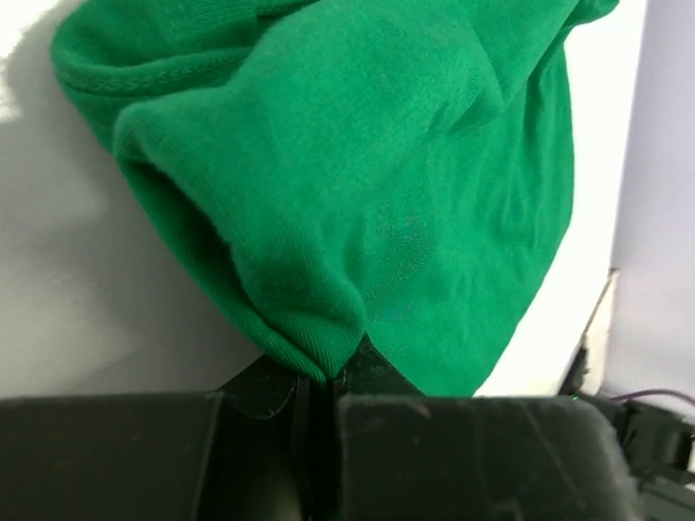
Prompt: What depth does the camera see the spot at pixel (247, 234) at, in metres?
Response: roughly 0.081 metres

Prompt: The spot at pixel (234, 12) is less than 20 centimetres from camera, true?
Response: yes

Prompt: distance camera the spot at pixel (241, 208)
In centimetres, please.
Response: roughly 7.9 centimetres

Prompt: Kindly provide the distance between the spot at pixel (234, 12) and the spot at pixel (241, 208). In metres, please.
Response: roughly 0.051 metres

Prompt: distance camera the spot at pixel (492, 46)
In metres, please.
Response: roughly 0.159 metres

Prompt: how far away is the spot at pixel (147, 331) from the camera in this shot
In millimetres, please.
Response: roughly 103 millimetres

